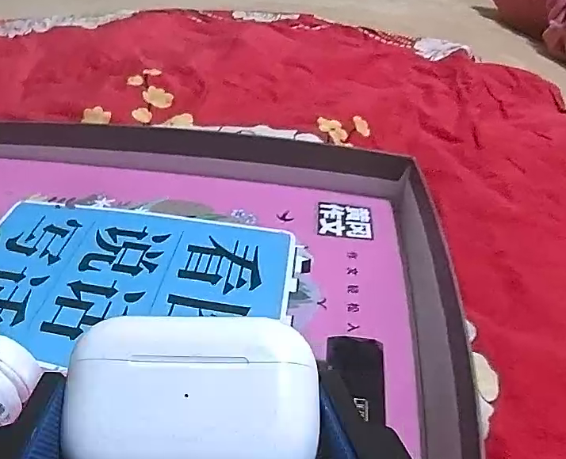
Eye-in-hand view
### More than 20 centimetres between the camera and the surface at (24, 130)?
Yes.

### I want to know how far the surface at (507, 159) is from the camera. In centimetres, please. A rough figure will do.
37 centimetres.

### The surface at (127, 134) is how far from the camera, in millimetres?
300 millimetres.

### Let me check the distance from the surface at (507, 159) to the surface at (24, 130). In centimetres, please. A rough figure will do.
37 centimetres.

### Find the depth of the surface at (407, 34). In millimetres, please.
677 millimetres.

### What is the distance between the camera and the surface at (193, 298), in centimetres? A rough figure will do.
22 centimetres.

